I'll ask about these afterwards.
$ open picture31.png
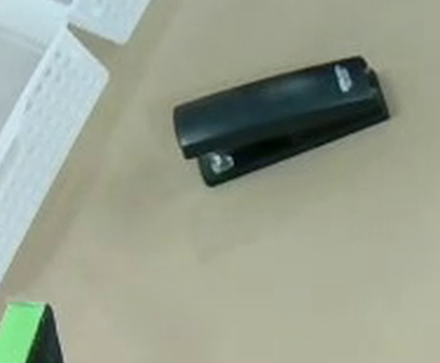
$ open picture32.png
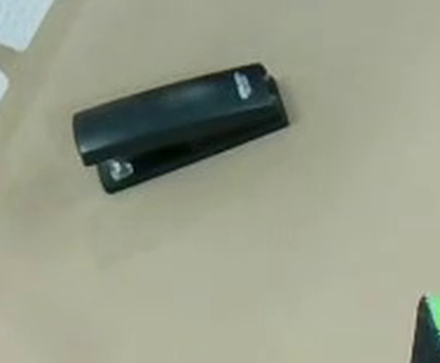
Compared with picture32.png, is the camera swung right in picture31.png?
no
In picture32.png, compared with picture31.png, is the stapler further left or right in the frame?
left
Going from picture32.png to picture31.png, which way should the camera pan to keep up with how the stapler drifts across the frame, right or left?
right
